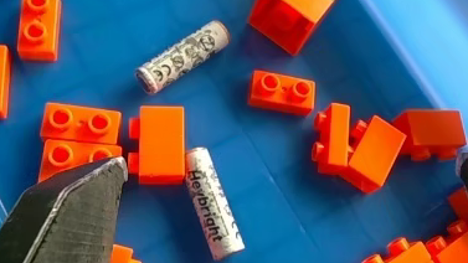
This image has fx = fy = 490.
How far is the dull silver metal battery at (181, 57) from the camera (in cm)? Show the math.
Real size ≈ 4.8 cm
Endpoints: (142, 84), (226, 27)
Size in pixels = √((226 - 142)² + (84 - 27)²) = 102 px
Depth = focal length × real size / size in pixels = 490 × 4.8 / 102 = 23.1 cm
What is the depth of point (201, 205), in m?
0.19
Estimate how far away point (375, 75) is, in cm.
24.8
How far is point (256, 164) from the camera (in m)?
0.22
